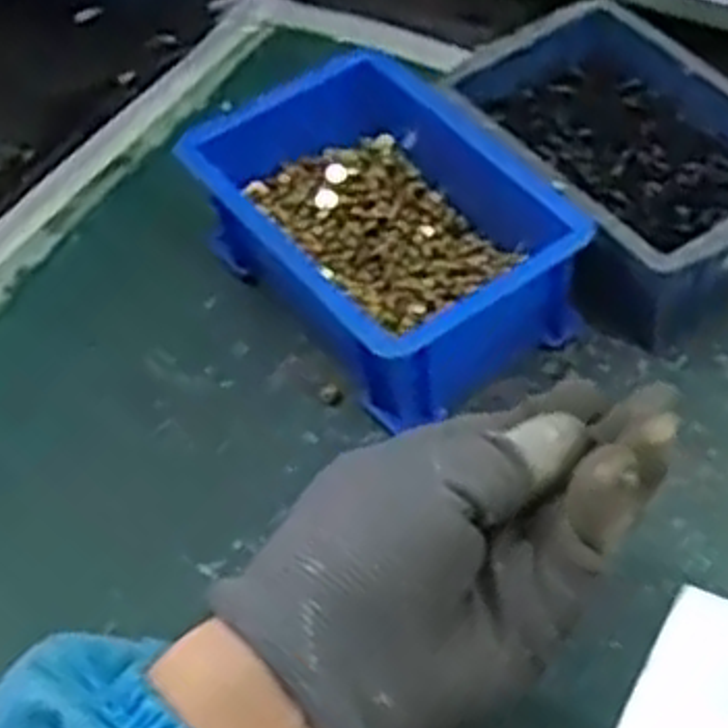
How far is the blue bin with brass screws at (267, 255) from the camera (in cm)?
49.1
